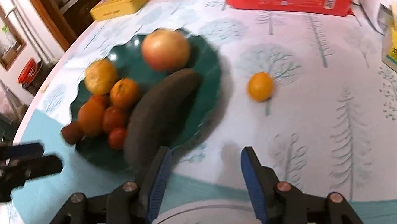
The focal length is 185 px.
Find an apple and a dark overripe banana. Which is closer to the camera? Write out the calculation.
Apple: at (165, 50), depth ≈ 22.3 cm
Dark overripe banana: at (160, 112), depth ≈ 17.9 cm
Depths: 17.9 < 22.3
Closer: dark overripe banana
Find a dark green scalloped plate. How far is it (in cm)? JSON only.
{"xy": [205, 73], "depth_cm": 24.3}
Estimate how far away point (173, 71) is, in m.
0.253
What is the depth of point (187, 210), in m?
0.164
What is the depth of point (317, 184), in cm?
15.1
